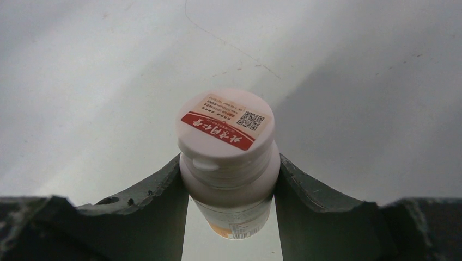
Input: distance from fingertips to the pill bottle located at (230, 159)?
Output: 2.7 in
